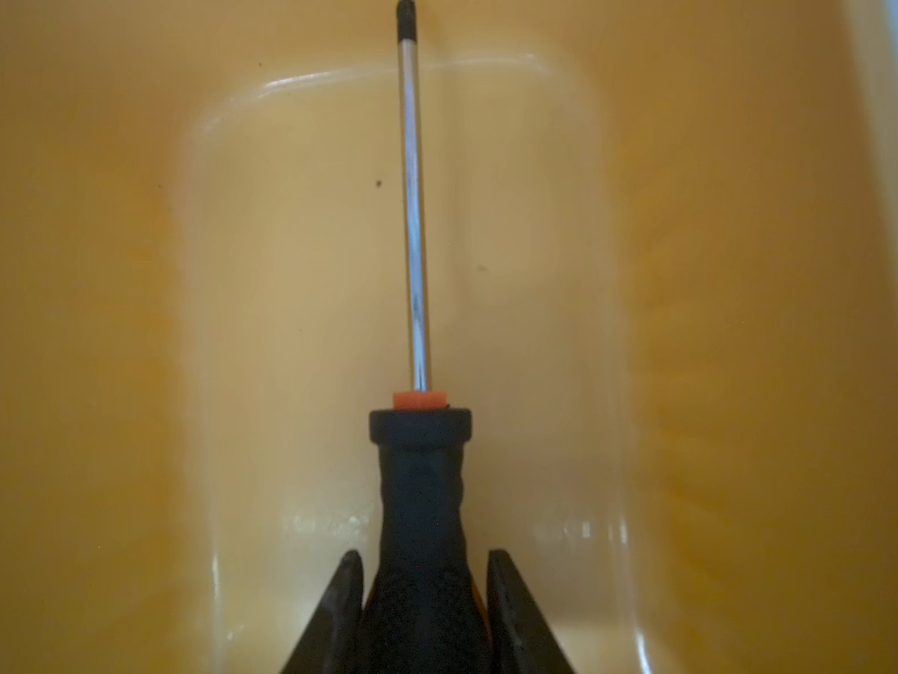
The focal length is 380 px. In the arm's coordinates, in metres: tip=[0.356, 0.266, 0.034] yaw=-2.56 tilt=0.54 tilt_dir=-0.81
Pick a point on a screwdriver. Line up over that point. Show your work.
Screwdriver: pixel (419, 496)
Spot straight below the gripper: (423, 568)
Error right in the picture: about 0.001 m
Error up in the picture: about 0.021 m
Picture right, in the arm's axes = (cos(yaw), sin(yaw)) = (cos(-2.56), sin(-2.56)) = (-0.836, -0.549)
Picture up, in the arm's axes = (-sin(yaw), cos(yaw)) = (0.549, -0.836)
Move = error right * picture right + error up * picture up = 0.001 * (-0.836, -0.549) + 0.021 * (0.549, -0.836) = (0.011, -0.018) m
Target = tip + move = (0.356, 0.266) + (0.011, -0.018) = (0.367, 0.248) m
Length of the move = sqrt(0.011^2 + (-0.018)^2) = 0.021 m
Lined up before the move (within 0.02 m)? 0.021 >= 0.02, so no
